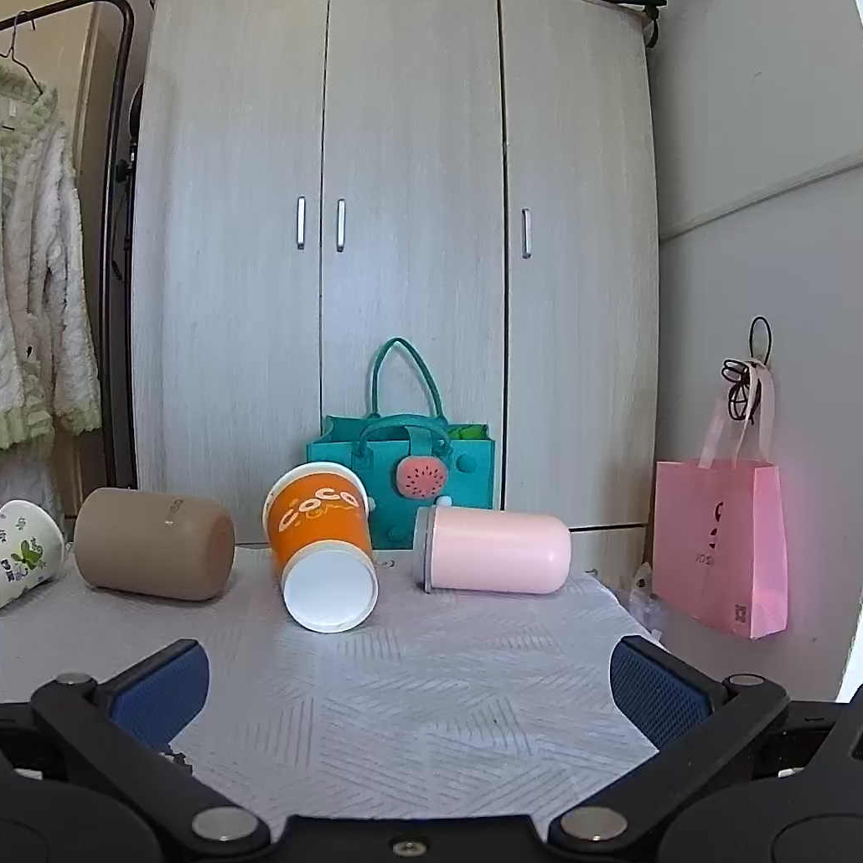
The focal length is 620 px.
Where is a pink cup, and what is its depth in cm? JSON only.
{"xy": [462, 548], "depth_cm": 45.2}
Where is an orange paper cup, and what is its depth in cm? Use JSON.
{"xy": [313, 518], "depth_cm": 41.9}
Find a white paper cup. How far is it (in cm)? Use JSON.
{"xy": [15, 552], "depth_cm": 38.9}
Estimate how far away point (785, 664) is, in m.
0.834
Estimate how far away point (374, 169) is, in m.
1.063
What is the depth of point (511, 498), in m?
1.257
